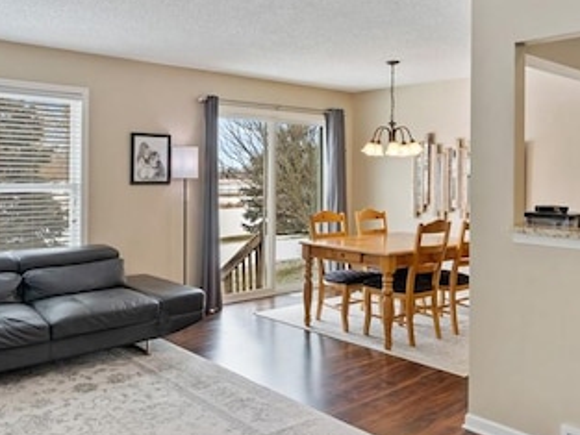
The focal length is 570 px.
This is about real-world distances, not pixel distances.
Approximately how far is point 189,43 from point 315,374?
2.73m

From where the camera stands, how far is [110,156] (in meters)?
5.14

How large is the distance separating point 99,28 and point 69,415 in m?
2.61

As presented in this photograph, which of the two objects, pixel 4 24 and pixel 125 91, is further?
pixel 125 91

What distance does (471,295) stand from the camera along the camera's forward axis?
3.15 metres

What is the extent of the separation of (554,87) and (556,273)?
2.58m

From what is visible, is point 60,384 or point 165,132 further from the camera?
point 165,132

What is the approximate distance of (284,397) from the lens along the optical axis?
11.6 ft

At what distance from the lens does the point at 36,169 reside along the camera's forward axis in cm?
476

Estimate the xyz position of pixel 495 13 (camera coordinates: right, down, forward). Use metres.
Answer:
(1.10, -1.10, 2.94)

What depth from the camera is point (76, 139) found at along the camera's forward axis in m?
4.94

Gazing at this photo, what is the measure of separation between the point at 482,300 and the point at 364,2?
1.89 m

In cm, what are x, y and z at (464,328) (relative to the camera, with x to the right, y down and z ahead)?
(154, 97, 507)

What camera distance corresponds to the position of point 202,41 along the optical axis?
4447mm

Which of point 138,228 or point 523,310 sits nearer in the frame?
point 523,310

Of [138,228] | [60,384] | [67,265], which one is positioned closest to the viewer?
[60,384]

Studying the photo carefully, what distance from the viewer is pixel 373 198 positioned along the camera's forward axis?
23.0 ft

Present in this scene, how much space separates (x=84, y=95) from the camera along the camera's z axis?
4907mm

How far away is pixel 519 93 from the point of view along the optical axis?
2.89 metres

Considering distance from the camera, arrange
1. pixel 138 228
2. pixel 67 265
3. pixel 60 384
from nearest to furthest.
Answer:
pixel 60 384, pixel 67 265, pixel 138 228

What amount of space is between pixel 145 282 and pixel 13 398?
4.75ft

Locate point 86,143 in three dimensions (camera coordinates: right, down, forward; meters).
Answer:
(-1.77, -0.66, 4.95)

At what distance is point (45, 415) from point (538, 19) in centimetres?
335
